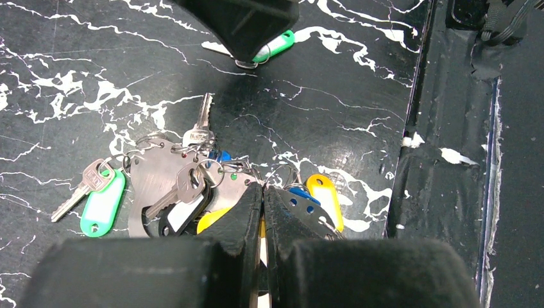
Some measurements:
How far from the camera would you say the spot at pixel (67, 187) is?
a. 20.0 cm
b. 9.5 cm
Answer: a. 20.0 cm
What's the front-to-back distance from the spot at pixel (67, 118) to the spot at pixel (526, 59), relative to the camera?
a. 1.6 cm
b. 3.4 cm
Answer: b. 3.4 cm
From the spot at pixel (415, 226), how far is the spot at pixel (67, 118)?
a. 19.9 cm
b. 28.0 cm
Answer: b. 28.0 cm
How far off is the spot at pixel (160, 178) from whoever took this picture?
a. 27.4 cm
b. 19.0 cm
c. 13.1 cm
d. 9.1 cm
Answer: b. 19.0 cm
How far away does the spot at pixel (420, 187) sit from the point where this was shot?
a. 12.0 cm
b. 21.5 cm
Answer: b. 21.5 cm
